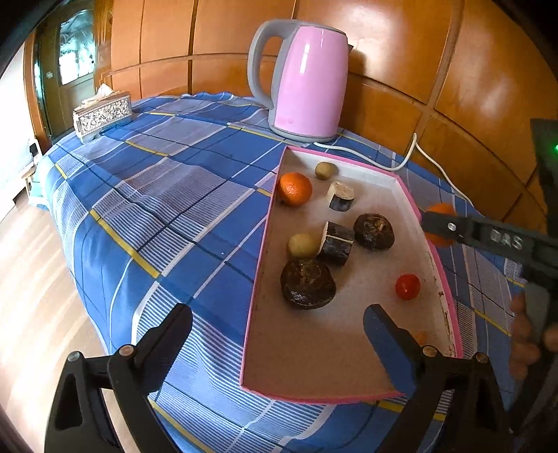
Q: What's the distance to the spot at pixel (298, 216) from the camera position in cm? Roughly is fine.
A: Approximately 23 centimeters.
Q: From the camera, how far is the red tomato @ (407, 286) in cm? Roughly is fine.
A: It's 17 centimeters away.
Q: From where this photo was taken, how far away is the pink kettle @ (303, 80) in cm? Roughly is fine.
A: 29 centimeters from the camera.
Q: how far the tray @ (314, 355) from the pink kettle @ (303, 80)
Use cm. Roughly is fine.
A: Looks like 39 centimeters.
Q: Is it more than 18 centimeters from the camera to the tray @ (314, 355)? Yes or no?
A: no
